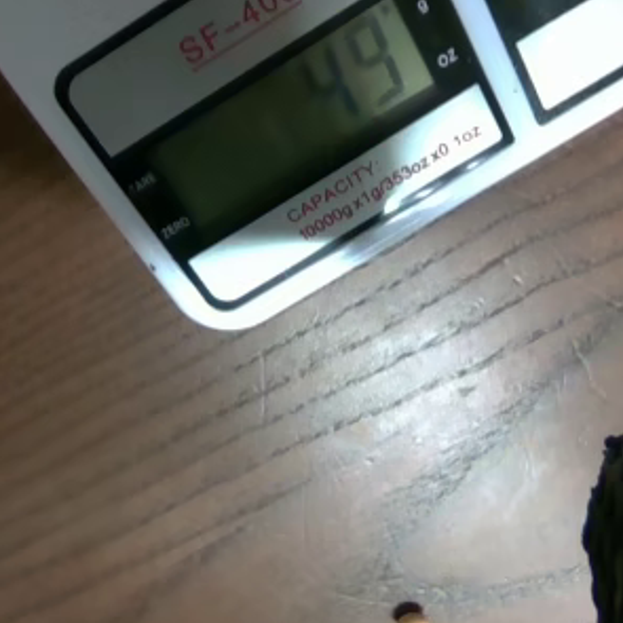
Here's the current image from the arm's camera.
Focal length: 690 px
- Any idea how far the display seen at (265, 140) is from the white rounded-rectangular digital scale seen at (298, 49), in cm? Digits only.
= 1.7
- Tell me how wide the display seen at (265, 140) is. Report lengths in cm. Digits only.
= 2.1
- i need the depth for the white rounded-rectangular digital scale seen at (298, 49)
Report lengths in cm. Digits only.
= 12.2
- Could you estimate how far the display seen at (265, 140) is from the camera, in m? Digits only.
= 0.128
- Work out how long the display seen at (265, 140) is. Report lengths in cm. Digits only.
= 5.2
